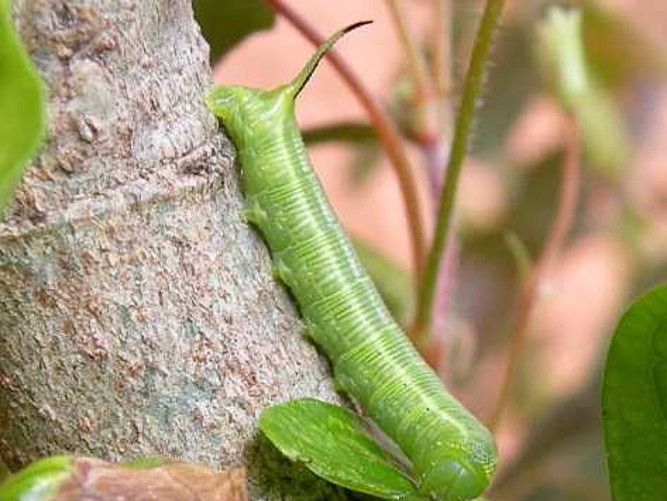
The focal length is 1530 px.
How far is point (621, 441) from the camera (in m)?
0.170
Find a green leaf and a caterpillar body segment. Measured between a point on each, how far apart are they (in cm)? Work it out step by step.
Green leaf: at (341, 449), depth ~ 17.0 cm
Caterpillar body segment: at (346, 297), depth ~ 18.7 cm
Gap in the image plane ~ 1.7 cm
Depth gap = 18.7 - 17.0 = 1.7 cm
Straight-line distance = sqrt(gap in the image plane**2 + depth gap**2) = sqrt(1.7**2 + 1.7**2) = 2.4 cm
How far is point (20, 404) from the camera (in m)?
0.164
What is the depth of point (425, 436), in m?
0.184
